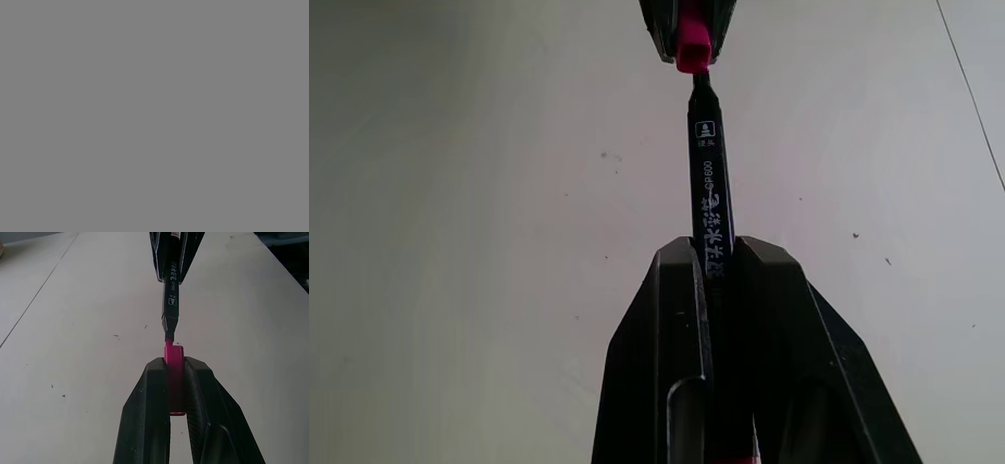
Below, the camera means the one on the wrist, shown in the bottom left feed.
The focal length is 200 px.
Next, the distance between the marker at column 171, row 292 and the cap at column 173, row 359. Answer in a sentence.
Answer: That's roughly 1.6 inches.
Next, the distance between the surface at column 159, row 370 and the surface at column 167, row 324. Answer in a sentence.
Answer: That's roughly 1.3 inches.
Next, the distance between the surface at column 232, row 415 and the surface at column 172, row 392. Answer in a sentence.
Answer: That's roughly 1.2 inches.
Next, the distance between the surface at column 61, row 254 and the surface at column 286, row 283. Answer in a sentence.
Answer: That's roughly 18.8 inches.
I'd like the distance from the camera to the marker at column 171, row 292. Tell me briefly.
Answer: 4.4 inches.
